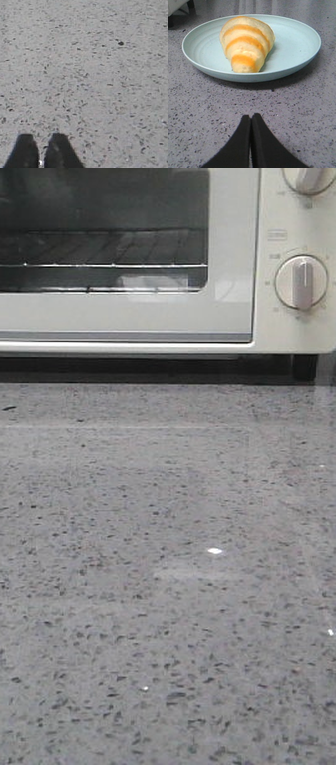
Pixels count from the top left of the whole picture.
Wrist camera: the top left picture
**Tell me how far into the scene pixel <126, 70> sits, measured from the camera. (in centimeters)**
24.4 centimeters

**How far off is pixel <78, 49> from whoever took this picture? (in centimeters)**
25.9 centimeters

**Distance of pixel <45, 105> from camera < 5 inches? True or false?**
False

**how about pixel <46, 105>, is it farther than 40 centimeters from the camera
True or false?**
False

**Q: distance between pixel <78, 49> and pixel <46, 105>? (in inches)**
2.3 inches

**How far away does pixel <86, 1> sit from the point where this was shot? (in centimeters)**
31.6 centimeters

